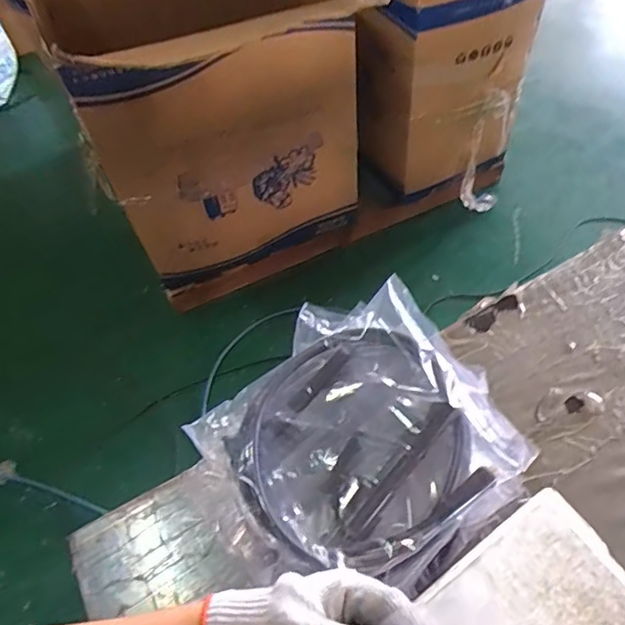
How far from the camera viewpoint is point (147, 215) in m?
1.424

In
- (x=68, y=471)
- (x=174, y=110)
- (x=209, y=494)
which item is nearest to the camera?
(x=209, y=494)

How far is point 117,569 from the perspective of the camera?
0.592 metres

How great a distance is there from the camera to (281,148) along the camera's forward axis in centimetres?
135.4

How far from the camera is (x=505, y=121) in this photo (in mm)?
1559

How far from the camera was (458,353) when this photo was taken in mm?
704

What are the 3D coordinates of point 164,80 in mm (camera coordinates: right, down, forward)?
(-311, -493, 1135)

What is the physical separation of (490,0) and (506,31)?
12.3cm

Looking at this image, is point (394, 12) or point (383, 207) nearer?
point (394, 12)

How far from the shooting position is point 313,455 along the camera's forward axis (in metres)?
0.540

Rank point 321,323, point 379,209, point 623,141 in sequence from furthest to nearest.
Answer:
point 623,141, point 379,209, point 321,323

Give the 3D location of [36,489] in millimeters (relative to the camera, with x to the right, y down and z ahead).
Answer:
(-708, 454, 1449)

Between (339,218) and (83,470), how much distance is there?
100.4 cm

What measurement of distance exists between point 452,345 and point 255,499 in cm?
34.3

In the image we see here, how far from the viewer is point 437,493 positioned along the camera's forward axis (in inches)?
20.96

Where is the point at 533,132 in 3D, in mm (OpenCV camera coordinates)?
(882, -718, 2035)

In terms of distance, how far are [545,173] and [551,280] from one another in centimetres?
131.7

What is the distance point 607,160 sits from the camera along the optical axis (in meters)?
1.958

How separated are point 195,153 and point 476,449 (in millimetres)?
1062

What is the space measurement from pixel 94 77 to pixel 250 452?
91.4cm

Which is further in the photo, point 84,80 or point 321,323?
point 84,80

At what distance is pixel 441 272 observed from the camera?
66.50 inches

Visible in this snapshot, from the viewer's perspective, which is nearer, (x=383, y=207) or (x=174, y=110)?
(x=174, y=110)
